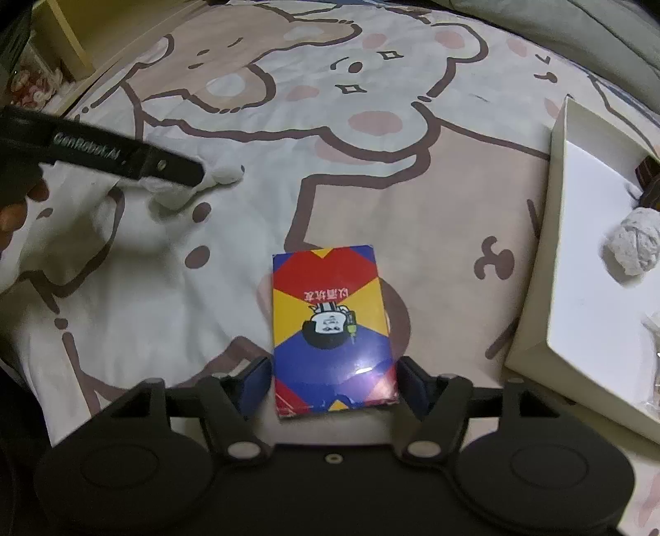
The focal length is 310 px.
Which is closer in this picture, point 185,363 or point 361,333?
point 361,333

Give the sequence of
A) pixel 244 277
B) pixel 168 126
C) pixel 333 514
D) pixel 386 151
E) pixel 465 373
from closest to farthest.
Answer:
pixel 333 514
pixel 465 373
pixel 244 277
pixel 386 151
pixel 168 126

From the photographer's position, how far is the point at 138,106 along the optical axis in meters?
0.284

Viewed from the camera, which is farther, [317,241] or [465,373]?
[317,241]

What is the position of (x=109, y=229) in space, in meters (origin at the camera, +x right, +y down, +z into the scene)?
(-0.199, -0.050, 0.212)

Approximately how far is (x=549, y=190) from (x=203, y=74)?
1.382 feet

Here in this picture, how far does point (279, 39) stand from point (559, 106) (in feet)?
1.318

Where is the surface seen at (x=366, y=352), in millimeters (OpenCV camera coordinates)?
(13, 29, 133)

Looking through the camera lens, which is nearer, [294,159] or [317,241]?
[317,241]

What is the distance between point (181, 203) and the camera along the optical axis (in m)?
0.212

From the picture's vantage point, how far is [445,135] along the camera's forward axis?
0.773ft

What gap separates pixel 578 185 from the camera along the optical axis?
206mm

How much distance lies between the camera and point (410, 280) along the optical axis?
18.4 cm

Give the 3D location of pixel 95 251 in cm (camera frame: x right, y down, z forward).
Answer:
(-20.7, -3.0, 20.3)

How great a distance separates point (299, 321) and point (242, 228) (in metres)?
0.101

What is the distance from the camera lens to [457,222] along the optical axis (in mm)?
200

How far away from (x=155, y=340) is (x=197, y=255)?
0.066 meters

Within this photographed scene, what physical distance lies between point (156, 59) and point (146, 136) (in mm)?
238

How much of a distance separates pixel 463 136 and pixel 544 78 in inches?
8.38

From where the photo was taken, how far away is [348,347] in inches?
5.23

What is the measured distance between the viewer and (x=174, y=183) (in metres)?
0.151

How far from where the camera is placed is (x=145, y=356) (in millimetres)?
169

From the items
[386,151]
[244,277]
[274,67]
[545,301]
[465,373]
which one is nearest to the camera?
[545,301]
